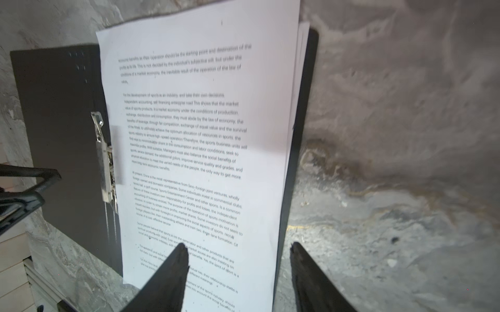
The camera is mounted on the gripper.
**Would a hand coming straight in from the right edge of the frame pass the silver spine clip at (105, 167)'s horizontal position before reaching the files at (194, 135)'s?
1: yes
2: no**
2

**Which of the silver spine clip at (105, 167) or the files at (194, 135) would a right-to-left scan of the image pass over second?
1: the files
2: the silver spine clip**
2

